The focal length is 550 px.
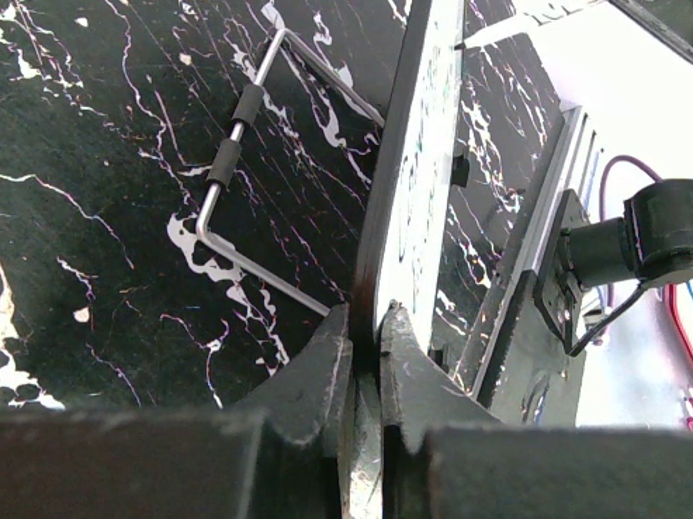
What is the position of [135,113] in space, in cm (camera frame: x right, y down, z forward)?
(-9.3, -6.5, 24.4)

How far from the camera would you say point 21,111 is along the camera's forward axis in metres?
0.209

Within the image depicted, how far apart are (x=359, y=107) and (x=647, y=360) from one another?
0.555 metres

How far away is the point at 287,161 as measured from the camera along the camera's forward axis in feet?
1.000

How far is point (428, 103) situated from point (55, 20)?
163 mm

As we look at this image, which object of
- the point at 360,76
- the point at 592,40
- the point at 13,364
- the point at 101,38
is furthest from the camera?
the point at 592,40

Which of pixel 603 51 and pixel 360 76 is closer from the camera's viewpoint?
pixel 360 76

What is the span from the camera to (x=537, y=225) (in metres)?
0.538

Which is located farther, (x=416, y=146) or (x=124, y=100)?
(x=124, y=100)

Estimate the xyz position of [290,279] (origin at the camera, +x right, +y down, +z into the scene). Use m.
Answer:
(-0.029, 0.010, 0.286)

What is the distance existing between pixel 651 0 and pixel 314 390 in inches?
10.78

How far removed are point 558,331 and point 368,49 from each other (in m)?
0.300

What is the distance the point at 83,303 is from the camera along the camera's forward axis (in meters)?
0.209

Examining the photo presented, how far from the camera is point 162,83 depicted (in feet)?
0.844

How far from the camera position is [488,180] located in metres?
0.486

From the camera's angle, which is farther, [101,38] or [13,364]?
[101,38]

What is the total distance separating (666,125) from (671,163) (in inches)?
2.46

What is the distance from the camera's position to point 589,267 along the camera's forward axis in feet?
1.736

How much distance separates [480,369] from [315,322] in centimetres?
17.0

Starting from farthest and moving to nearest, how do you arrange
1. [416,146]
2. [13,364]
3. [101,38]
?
1. [101,38]
2. [13,364]
3. [416,146]

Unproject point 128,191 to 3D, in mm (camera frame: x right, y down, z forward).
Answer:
(-91, -28, 233)

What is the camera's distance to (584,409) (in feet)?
1.681

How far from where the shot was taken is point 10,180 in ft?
0.659
